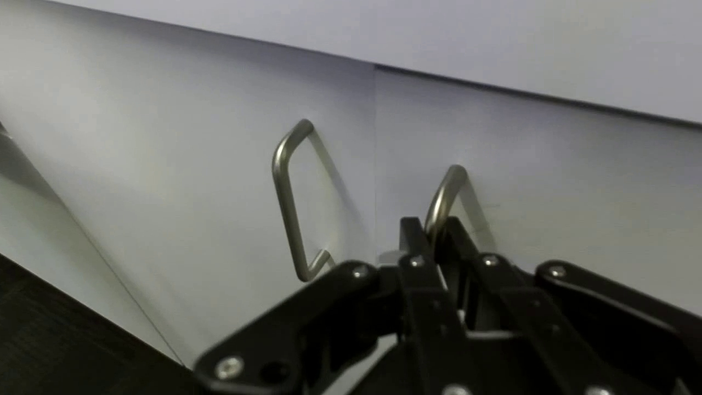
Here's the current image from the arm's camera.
Question: distance camera point [390, 175]
Answer: 20.6 cm

Question: Am I right that point [55, 255] is closer to the camera than point [632, 206], or not?
Answer: no

Question: Depth estimate for point [47, 121], please.
Answer: 37.5 cm

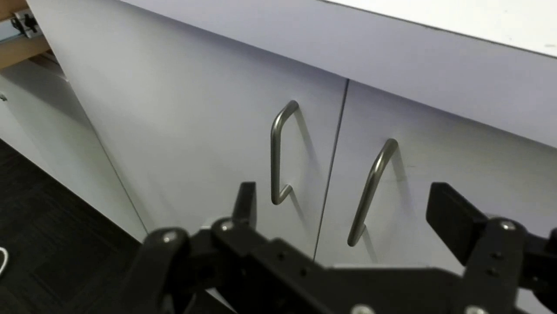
Question: distance camera point [232, 42]
Answer: 25.6 cm

Question: Am I right that point [61, 216] is closer to the camera than point [267, 155], or not?
Answer: no

Question: Depth estimate for point [73, 280], please.
Answer: 101.5 cm

